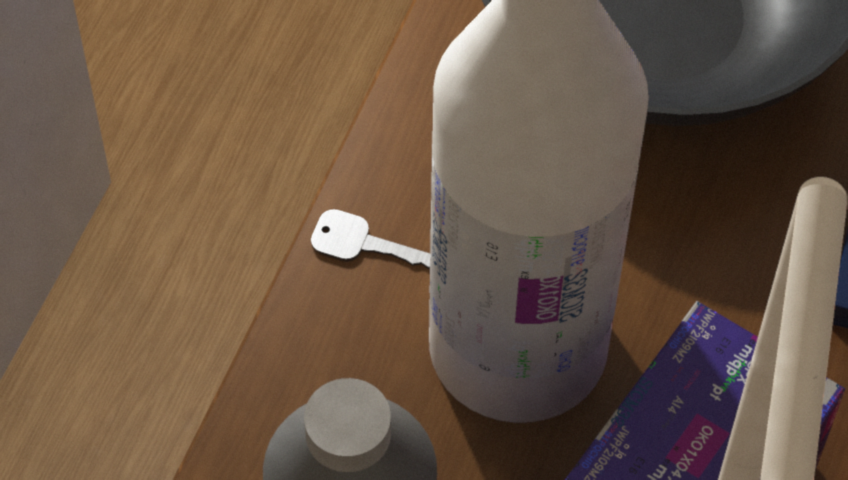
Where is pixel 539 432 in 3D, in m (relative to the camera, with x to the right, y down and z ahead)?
(0.048, 0.080, 0.937)

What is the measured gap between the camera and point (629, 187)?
82.0 centimetres

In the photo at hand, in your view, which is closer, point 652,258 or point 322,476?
point 322,476

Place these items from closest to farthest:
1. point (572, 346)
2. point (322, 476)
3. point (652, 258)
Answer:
1. point (322, 476)
2. point (572, 346)
3. point (652, 258)

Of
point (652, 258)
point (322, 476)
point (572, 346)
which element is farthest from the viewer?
point (652, 258)

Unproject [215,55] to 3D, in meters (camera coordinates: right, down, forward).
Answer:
(-0.175, -0.155, 1.900)

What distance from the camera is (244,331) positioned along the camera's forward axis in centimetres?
176.5

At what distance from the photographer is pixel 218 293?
178.3 cm

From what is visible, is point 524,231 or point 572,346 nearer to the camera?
point 524,231

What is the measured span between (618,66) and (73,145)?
1.009 metres

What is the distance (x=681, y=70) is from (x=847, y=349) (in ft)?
0.506

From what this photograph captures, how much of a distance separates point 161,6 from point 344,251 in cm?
98.8

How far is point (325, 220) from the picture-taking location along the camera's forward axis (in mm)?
986

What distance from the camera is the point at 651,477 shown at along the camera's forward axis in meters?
0.849

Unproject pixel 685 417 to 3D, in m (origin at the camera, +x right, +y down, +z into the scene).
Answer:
(0.100, 0.068, 0.862)

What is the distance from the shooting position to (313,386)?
948 mm

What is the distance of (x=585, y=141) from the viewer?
773 millimetres

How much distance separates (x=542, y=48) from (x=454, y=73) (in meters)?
0.046

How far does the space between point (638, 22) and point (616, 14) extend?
1.1cm

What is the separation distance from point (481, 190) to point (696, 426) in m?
0.137

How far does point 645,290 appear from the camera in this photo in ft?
3.190

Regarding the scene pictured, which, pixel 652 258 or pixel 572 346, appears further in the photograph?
pixel 652 258

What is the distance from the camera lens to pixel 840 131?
1.015m
